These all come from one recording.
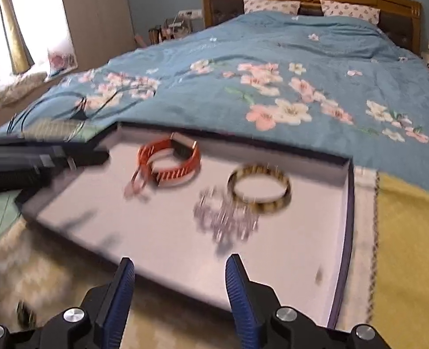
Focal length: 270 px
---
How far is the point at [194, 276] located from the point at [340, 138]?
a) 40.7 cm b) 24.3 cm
a)
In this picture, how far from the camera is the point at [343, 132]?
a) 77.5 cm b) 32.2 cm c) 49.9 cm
c)
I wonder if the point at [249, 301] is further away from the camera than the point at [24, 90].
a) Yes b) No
b)
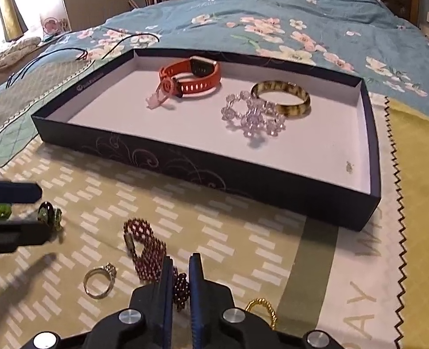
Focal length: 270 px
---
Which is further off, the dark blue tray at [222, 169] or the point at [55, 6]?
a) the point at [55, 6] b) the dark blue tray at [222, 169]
a)
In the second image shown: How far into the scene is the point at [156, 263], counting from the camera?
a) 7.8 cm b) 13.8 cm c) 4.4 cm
b)
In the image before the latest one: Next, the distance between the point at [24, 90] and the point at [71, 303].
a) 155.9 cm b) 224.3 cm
b)
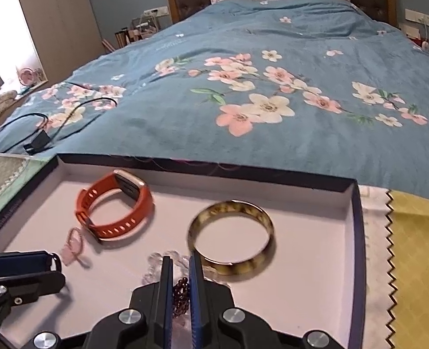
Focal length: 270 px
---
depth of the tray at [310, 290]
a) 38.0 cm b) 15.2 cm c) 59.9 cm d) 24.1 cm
b)
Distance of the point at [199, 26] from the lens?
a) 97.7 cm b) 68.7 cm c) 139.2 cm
c)
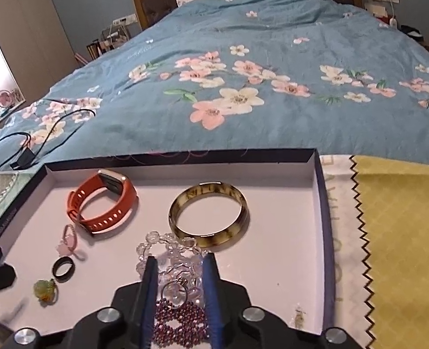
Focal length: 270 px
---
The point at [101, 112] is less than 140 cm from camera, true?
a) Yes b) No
a)
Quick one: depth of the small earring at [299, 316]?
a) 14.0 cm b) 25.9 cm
a)
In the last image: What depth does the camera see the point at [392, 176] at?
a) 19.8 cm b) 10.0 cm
a)
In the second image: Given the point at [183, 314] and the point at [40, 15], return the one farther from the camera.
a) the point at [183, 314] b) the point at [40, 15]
b)
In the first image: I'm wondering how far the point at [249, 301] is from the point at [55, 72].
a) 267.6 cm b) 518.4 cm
a)
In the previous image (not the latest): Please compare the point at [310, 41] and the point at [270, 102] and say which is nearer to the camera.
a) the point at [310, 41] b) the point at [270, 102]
b)
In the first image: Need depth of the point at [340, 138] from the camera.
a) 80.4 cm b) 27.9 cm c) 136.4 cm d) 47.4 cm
d)
